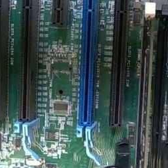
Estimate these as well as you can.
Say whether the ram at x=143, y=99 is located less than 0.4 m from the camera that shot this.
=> yes
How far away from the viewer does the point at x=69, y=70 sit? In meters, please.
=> 0.184 m
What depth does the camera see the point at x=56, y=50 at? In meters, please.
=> 0.184 m
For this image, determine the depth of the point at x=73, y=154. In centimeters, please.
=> 18.9 cm
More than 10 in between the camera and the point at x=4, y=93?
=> no
